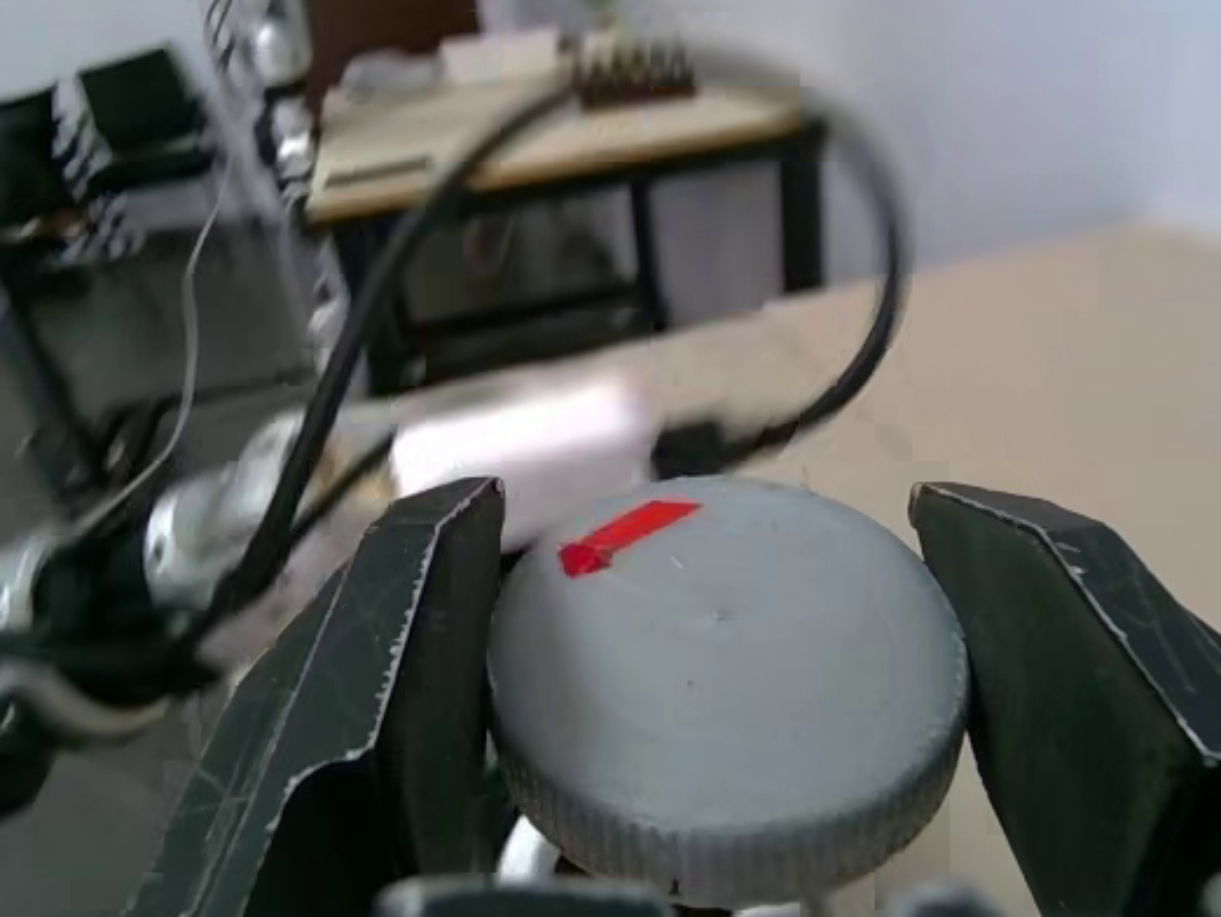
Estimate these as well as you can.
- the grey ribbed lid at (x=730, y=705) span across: 1.6 inches
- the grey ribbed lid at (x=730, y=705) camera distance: 3.1 inches
